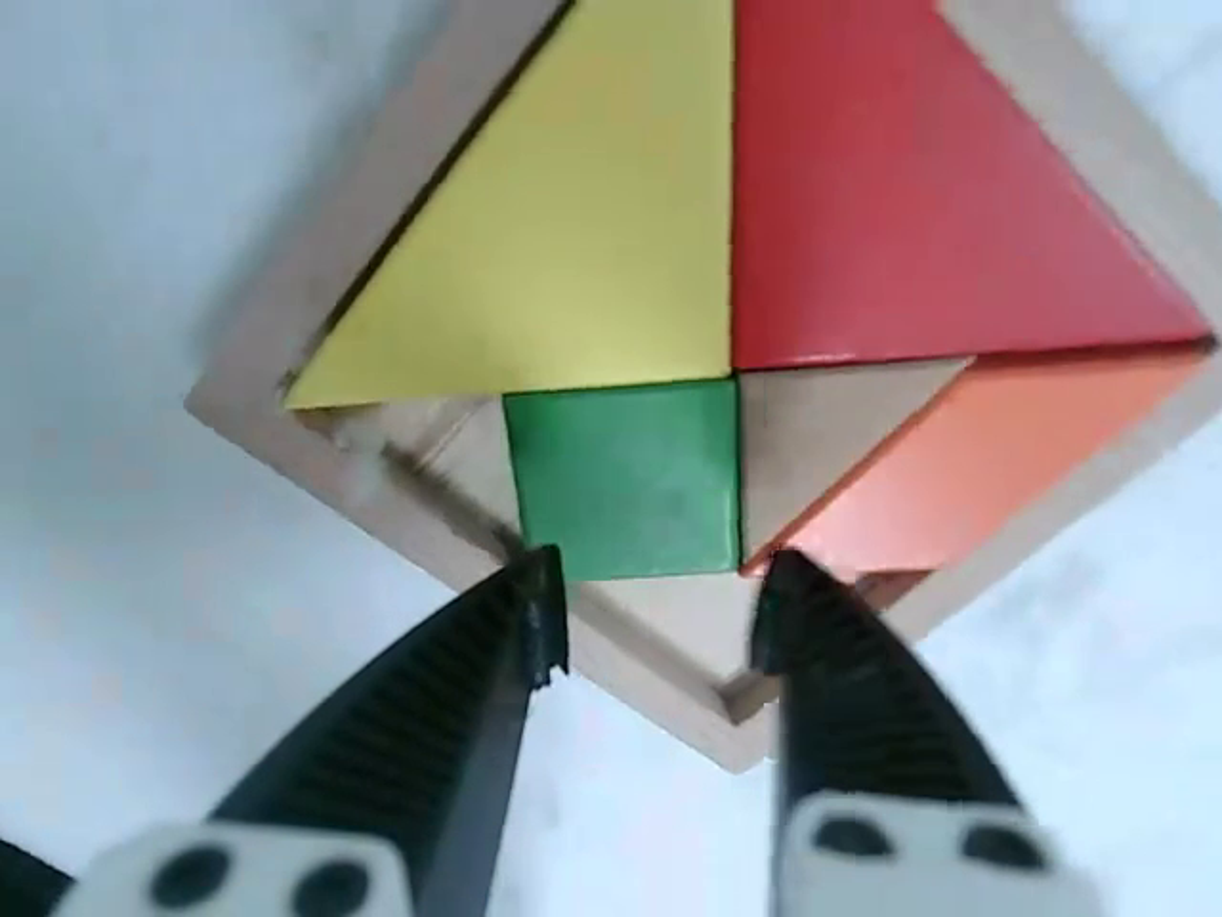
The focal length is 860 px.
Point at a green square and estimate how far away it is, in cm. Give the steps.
Pixel: (625, 478)
Opposite edges: (517, 490), (740, 473)
Span in pixels = sqrt((740 - 517)^2 + (490 - 473)^2) = 224 px
Real span ≈ 4.0 cm
Depth = focal length * real span / span in pixels = 860 * 4.0 / 224 = 15.4 cm
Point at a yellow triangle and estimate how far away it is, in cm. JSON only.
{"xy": [573, 230], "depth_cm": 13.3}
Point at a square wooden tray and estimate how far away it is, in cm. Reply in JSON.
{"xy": [289, 316], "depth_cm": 14.3}
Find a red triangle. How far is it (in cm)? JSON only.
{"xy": [898, 191], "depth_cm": 13.4}
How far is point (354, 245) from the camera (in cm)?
13.7
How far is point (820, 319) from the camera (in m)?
0.14
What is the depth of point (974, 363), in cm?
14.7
